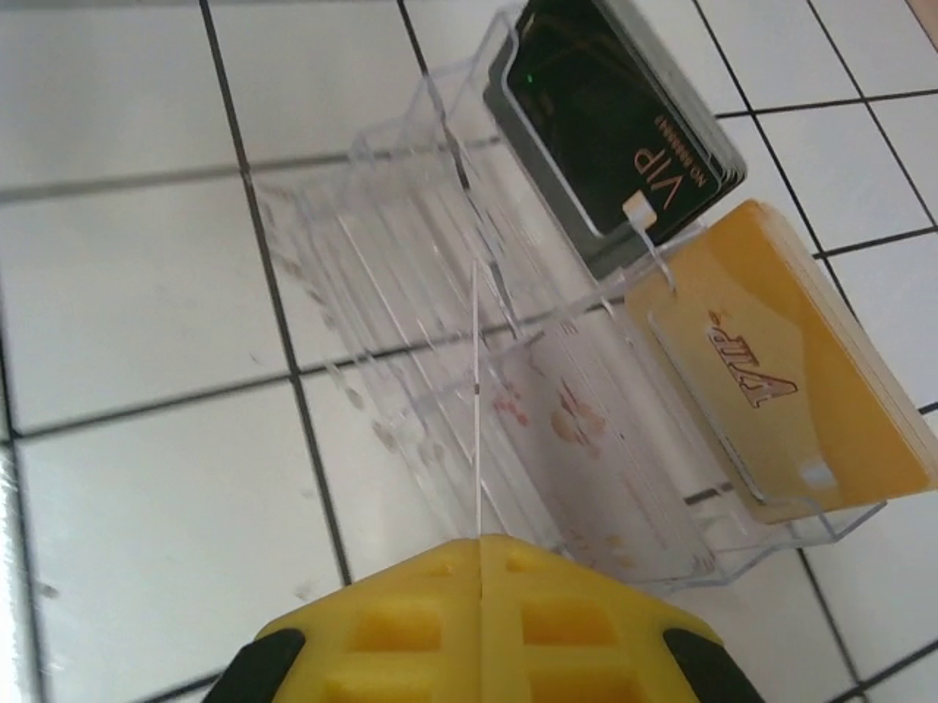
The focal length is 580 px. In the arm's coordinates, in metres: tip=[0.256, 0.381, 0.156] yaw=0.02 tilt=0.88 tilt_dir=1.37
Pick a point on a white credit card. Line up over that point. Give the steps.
White credit card: at (478, 410)
Where the gripper would land: (384, 584)
Gap right in the image ≈ 0.033 m
Gap up in the image ≈ 0.066 m
Image right, in the arm's axes = (cos(yaw), sin(yaw)) = (cos(0.02), sin(0.02)) = (1.000, 0.020)
Image up, in the arm's axes = (-sin(yaw), cos(yaw)) = (-0.020, 1.000)
Move = gap right × image right + gap up × image up = 0.033 × (1.000, 0.020) + 0.066 × (-0.020, 1.000) = (0.032, 0.067) m
Goal = tip + move = (0.256, 0.381) + (0.032, 0.067) = (0.288, 0.448) m
Length of the move = √(0.032² + 0.067²) = 0.074 m
Lined up before moving (within 0.02 m)? 0.074 ≥ 0.02, so no
